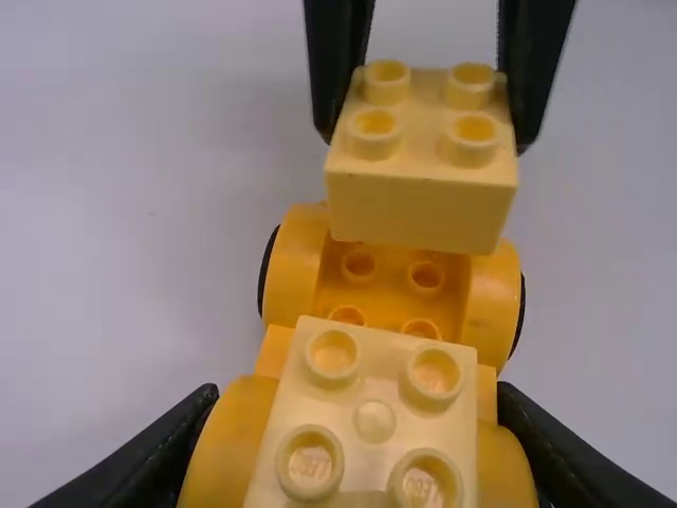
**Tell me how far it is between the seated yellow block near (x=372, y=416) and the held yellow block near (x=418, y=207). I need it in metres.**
Approximately 0.036 metres.

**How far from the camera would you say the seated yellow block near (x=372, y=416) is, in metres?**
Approximately 0.063 metres.

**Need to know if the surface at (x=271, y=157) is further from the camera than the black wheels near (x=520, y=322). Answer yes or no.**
yes

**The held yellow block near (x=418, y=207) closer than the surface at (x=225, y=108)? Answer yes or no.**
yes

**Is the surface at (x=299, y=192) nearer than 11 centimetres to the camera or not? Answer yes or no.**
no

